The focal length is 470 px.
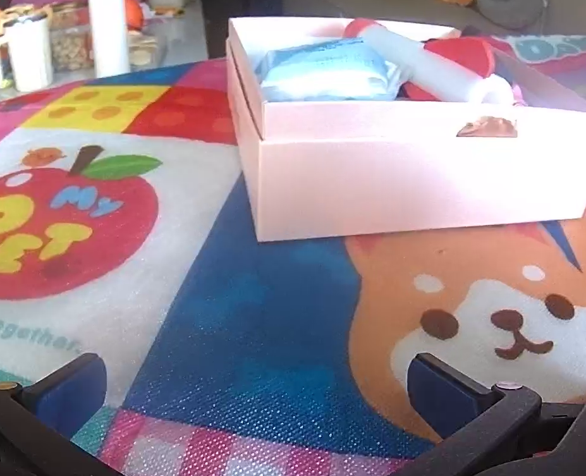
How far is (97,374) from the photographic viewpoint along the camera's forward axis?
4.93 inches

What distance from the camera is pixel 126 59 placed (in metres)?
0.759

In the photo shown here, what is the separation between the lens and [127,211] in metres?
0.237

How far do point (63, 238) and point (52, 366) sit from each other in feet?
0.268

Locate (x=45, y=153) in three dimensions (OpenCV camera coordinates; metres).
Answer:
(-0.164, -0.057, 0.284)

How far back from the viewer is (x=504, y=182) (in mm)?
223

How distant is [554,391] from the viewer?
0.156 meters

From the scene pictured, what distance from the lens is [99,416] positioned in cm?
14.1

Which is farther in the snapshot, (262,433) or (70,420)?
(262,433)

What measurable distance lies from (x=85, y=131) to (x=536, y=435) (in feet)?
1.063

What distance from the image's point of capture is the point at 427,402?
0.125m

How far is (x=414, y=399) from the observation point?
13.5 centimetres

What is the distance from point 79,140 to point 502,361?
11.39 inches

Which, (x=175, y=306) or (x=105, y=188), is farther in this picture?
(x=105, y=188)

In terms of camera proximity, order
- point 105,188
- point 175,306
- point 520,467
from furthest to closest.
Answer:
point 105,188
point 175,306
point 520,467

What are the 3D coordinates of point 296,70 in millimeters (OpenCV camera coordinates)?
(2, -86, 233)

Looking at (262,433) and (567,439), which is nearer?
(567,439)

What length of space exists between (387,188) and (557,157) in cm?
10.0

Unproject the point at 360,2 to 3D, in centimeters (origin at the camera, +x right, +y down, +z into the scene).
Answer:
(23.9, -79.5, 146.3)

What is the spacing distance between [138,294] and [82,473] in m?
0.131

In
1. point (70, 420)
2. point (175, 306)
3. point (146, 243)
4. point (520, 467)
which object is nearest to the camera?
point (520, 467)

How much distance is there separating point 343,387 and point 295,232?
0.269 feet

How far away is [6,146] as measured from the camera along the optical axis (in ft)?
0.966
